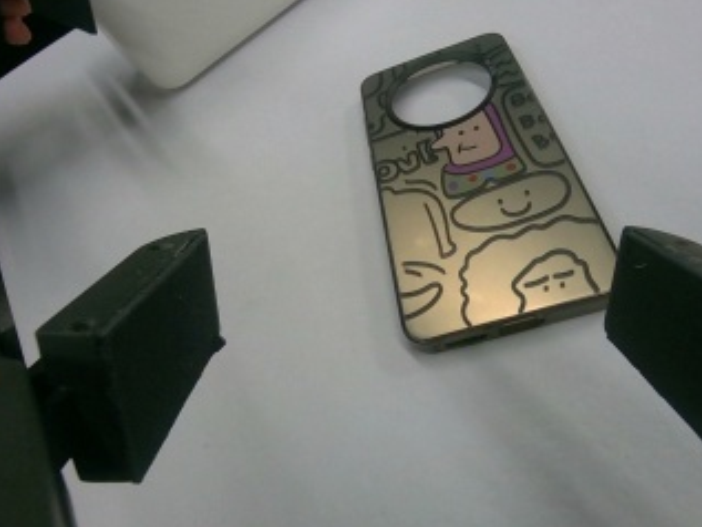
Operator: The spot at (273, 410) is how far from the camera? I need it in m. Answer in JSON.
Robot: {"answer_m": 0.178}
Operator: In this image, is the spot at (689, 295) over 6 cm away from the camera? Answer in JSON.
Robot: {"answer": true}
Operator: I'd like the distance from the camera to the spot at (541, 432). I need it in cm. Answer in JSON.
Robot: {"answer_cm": 13.9}
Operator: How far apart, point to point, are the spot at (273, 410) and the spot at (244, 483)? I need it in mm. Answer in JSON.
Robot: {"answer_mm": 26}
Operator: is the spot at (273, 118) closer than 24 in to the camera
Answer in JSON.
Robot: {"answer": true}
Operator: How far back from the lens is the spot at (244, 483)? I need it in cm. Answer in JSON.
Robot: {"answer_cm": 16.6}
